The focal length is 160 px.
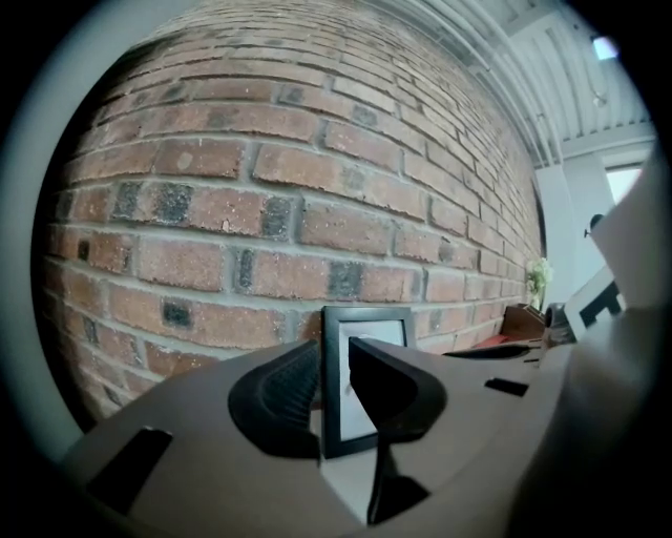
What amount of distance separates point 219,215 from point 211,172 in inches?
1.94

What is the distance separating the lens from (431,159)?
214mm

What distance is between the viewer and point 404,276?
7.76 inches

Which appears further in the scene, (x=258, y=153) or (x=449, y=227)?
(x=449, y=227)

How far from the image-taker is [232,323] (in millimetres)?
136

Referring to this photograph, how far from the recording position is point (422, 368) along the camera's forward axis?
5.4 centimetres

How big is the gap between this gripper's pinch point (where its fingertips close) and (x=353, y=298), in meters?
0.068

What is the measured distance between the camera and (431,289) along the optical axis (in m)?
0.215

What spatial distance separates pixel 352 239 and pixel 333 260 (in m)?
0.032

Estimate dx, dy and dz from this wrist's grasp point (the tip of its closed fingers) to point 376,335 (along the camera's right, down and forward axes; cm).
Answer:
(3.7, 2.1, 4.7)

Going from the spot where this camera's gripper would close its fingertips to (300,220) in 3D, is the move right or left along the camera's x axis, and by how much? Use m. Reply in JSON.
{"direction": "left", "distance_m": 0.041}

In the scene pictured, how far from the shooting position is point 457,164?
0.240 m

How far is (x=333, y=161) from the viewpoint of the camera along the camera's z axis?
163 mm

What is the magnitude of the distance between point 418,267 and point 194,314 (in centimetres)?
27.2

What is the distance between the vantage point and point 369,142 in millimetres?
176

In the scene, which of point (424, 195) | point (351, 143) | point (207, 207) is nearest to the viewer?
point (207, 207)

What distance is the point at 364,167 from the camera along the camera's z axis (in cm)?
17.5

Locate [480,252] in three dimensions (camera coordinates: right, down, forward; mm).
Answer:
(313, -27, 267)

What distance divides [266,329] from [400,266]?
17.3 cm

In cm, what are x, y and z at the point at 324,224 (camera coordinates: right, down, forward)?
(-0.9, -4.3, 16.2)

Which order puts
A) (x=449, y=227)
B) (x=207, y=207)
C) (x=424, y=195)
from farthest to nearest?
(x=449, y=227) → (x=424, y=195) → (x=207, y=207)

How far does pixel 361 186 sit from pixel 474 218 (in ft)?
0.882

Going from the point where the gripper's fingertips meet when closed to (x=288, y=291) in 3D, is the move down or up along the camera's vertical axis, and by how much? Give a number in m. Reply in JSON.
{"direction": "up", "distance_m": 0.027}

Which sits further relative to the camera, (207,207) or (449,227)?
(449,227)

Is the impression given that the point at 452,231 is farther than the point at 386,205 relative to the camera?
Yes

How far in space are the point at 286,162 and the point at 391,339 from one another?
22.3 centimetres

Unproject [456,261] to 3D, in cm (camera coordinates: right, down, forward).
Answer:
(21.2, -0.7, 23.5)
